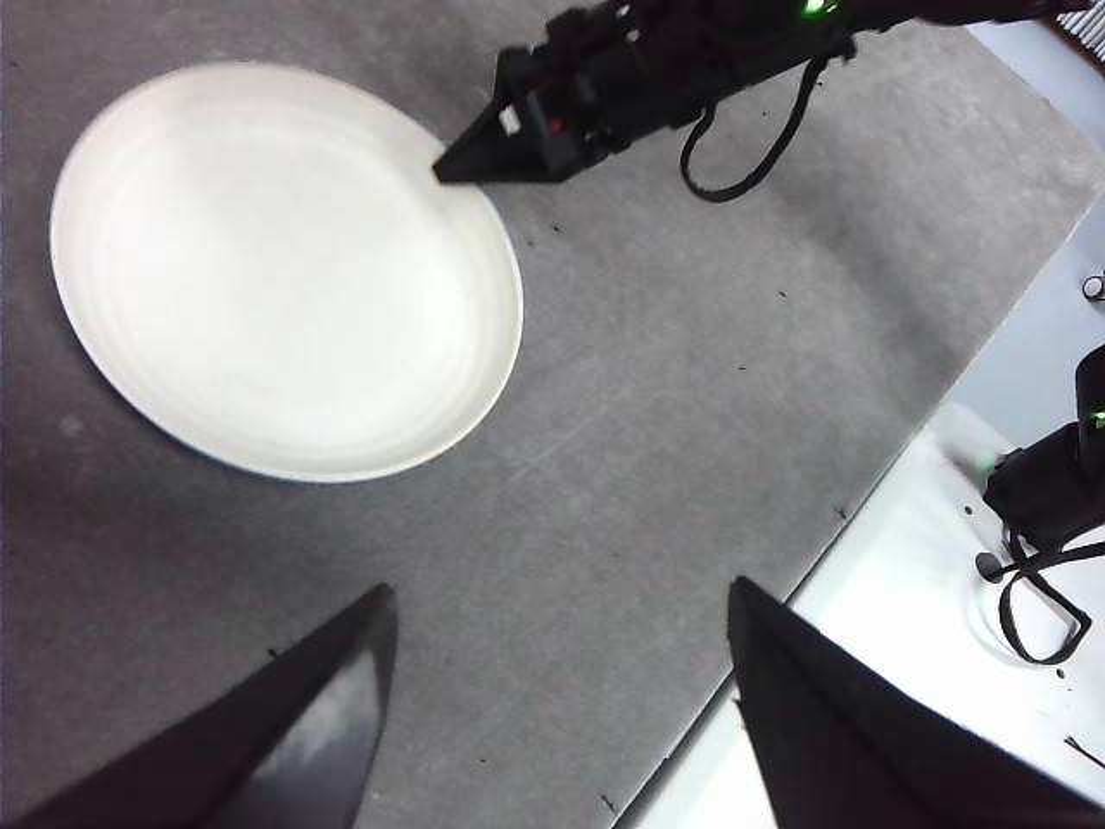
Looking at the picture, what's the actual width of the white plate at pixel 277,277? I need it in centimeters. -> 22.9 cm or so.
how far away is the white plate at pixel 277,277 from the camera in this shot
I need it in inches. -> The camera is 15.5 in from the white plate at pixel 277,277.
